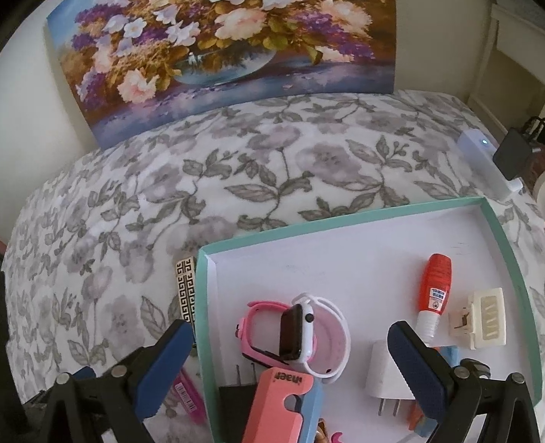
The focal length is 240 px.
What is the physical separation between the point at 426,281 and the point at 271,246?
0.441 feet

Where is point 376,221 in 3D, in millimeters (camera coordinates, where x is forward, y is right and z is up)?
(192, 91, 2)

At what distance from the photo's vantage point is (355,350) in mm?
151

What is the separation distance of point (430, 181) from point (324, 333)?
21.0 centimetres

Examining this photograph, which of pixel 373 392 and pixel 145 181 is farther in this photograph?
pixel 145 181

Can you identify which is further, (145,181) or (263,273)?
(145,181)

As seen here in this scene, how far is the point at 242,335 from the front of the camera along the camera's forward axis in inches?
6.18

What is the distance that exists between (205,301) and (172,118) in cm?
35.5

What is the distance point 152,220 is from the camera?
0.258 meters

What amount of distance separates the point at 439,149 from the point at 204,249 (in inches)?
12.50

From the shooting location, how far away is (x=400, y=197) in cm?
22.2

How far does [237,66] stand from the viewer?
1.048 feet

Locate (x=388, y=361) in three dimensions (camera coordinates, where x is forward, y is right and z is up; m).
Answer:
(0.120, 0.076, -0.091)

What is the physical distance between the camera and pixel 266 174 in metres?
0.263

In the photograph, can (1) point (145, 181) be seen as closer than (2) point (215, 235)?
No

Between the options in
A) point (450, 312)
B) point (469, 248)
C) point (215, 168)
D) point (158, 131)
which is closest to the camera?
point (450, 312)

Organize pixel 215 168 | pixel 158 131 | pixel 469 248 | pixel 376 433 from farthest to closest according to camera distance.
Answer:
pixel 158 131 → pixel 215 168 → pixel 469 248 → pixel 376 433

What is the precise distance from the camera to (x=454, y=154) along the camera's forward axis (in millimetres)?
247

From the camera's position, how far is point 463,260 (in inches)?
6.69

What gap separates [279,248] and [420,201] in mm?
161

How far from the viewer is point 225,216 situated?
24.1 cm

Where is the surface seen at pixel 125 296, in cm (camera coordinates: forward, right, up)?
(21.2, -16.4, -7.6)
